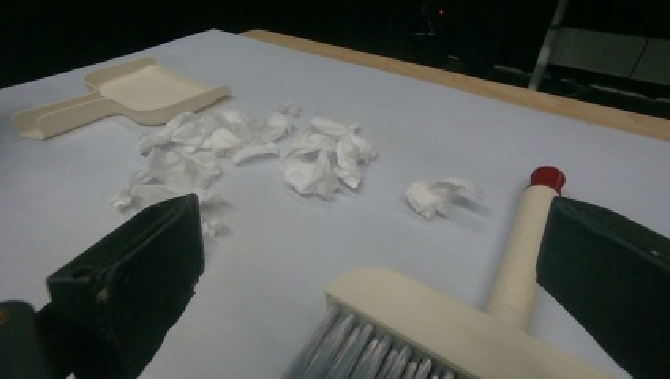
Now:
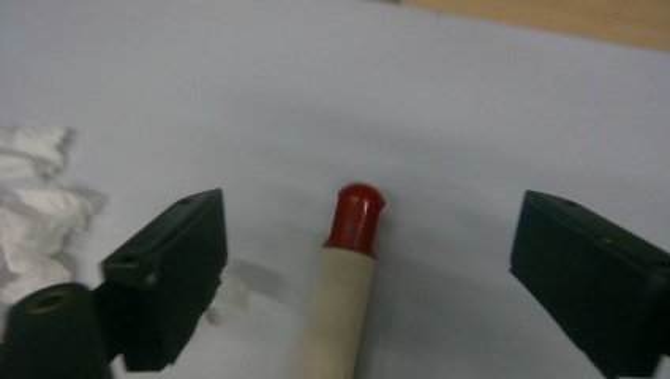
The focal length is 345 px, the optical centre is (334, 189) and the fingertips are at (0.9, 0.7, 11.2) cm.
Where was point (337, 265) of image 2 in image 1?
[543, 191]
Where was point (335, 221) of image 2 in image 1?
[539, 176]
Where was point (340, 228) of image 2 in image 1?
[543, 179]
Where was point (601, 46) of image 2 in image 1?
out of view
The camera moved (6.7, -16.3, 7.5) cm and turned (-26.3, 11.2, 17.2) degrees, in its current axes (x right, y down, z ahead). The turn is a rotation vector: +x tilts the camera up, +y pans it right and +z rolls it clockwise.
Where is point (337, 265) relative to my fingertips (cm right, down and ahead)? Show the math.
Match in image 1: (543, 191)
Lens distortion: small
Corrected for the turn = (543, 191) rotated by (26.3, -11.2, -17.2) degrees = (449, -28)
Shift in y = -28 - 265 = -293 px
Pixels from centre = -28 - 189 = -217 px
Depth = (focal length * move down - pixels from centre * move ahead) / shift = (345 * (-16.3) - (-217) * 7.5) / (-293) = (-5623.5 - (-1627.5)) / (-293) = -3996 / (-293) = 13.6 cm
Right of the camera = (x - centre x) * depth / focal length = (337 - 334) * 13.6 / 345 = 0.1 cm
Down from the camera = (y - centre y) * depth / focal length = (265 - 189) * 13.6 / 345 = 3.0 cm
Offset = (right, down, depth) - fingertips = (0.1, 3.0, 13.6) - (0.9, 0.7, 11.2) = (-0.8, 2.3, 2.4) cm
Between the fingers? no
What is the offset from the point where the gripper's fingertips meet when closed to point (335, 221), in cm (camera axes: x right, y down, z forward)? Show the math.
Match in image 1: (539, 176)
Lens distortion: small
Corrected for the turn = (539, 176) rotated by (26.3, -11.2, -17.2) degrees = (444, -45)
Shift in y = -45 - 221 = -266 px
Pixels from centre = -45 - 189 = -234 px
Depth = (focal length * move down - pixels from centre * move ahead) / shift = (345 * (-16.3) - (-234) * 7.5) / (-266) = (-5623.5 - (-1755)) / (-266) = -3868.5 / (-266) = 14.5 cm
Right of the camera = (x - centre x) * depth / focal length = (335 - 334) * 14.5 / 345 = 0.0 cm
Down from the camera = (y - centre y) * depth / focal length = (221 - 189) * 14.5 / 345 = 1.3 cm
Offset = (right, down, depth) - fingertips = (0.0, 1.3, 14.5) - (0.9, 0.7, 11.2) = (-0.9, 0.6, 3.3) cm
Between the fingers? no
